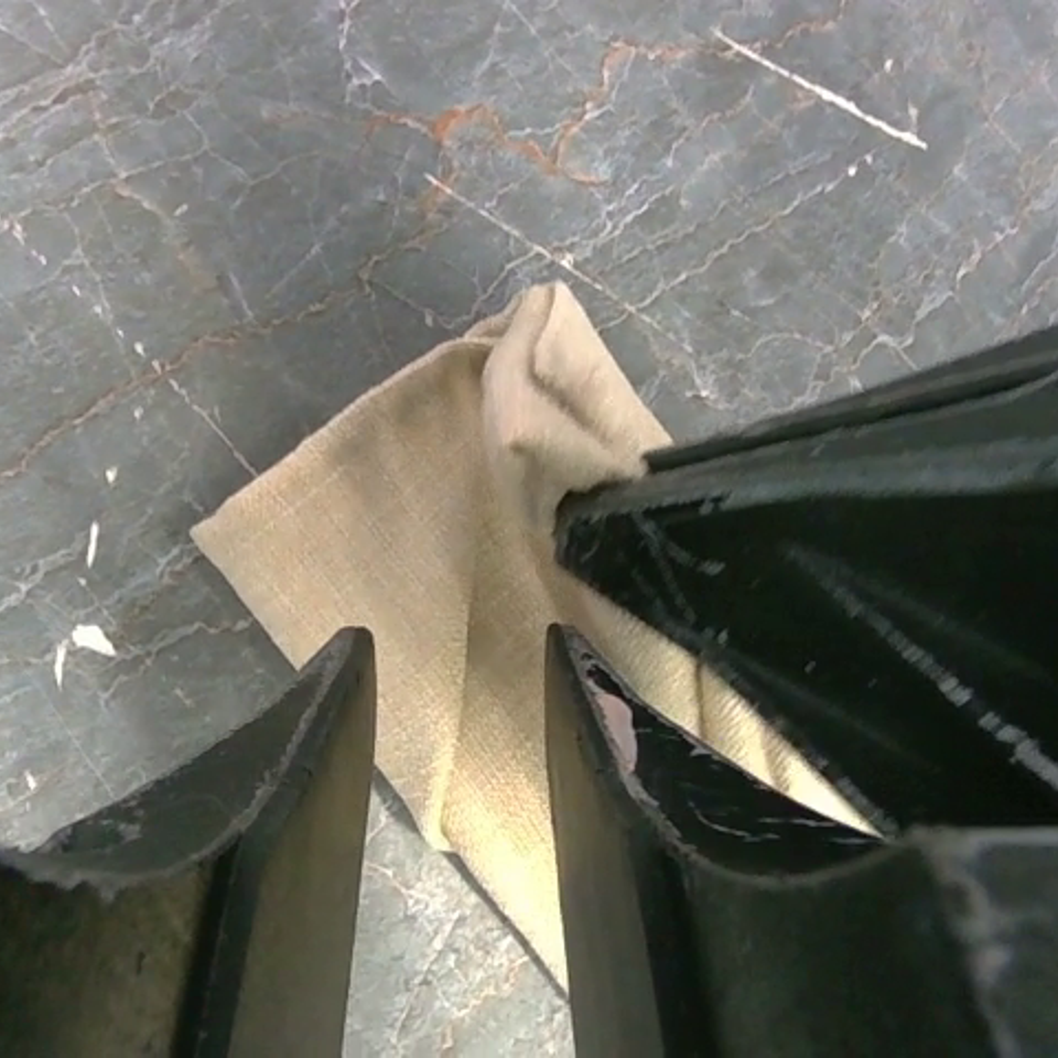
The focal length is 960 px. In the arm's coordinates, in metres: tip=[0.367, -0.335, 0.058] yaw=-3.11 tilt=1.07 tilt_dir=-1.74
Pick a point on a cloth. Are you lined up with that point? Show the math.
Cloth: at (386, 534)
Going straight down, the gripper lands at: (394, 656)
Gap right in the picture ≈ -0.001 m
Gap up in the picture ≈ 0.023 m
Picture right, in the arm's axes = (cos(yaw), sin(yaw)) = (cos(-3.11), sin(-3.11)) = (-1.000, -0.032)
Picture up, in the arm's axes = (-sin(yaw), cos(yaw)) = (0.032, -1.000)
Move = gap right · picture right + gap up · picture up = -0.001 · (-1.000, -0.032) + 0.023 · (0.032, -1.000) = (0.002, -0.023) m
Goal = tip + move = (0.367, -0.335) + (0.002, -0.023) = (0.369, -0.358) m
Length of the move = √(0.002² + (-0.023)²) = 0.023 m
Lined up (within 0.02 m)? 0.023 ≥ 0.02, so no
